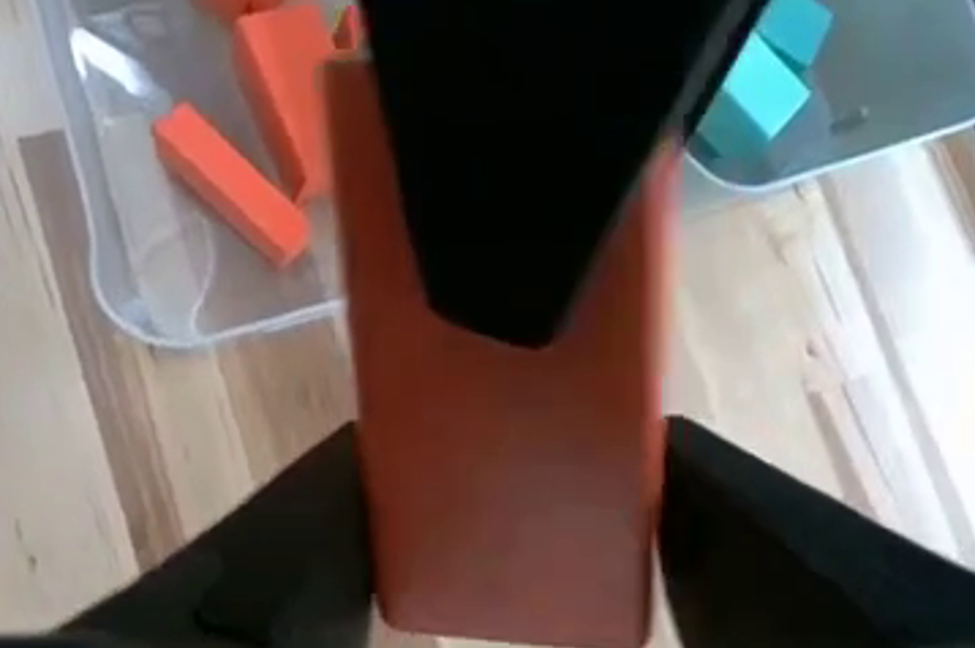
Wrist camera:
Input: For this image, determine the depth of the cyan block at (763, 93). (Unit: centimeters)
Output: About 33.4 cm from the camera.
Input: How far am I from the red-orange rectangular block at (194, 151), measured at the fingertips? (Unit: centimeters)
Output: That's about 21.4 cm.
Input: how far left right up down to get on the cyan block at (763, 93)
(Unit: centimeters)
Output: 11.2 cm right and 1.2 cm up to line up with the cyan block at (763, 93).
